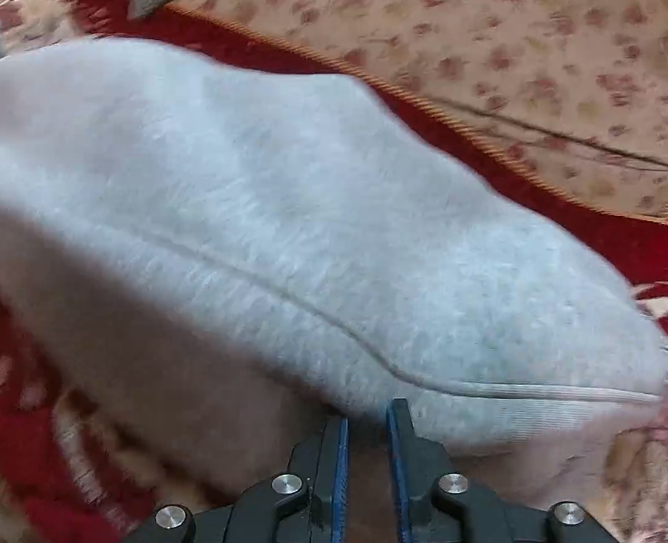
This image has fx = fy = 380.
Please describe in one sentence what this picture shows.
A dark two-fingered gripper is positioned at a pale grey piece of fabric with a visible seam, which lies on red and beige patterned textiles.
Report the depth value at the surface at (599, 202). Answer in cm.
The z-distance from the camera to the surface at (599, 202) is 36.5 cm.
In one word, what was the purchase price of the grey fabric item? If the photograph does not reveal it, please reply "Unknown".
Unknown
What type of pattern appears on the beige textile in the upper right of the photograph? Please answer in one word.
Floral
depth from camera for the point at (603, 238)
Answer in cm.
The estimated depth of the point at (603, 238) from the camera is 34.3 cm.
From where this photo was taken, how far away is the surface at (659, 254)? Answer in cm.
The surface at (659, 254) appears at a camera distance of 29.2 cm.
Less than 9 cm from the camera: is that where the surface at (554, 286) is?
No.
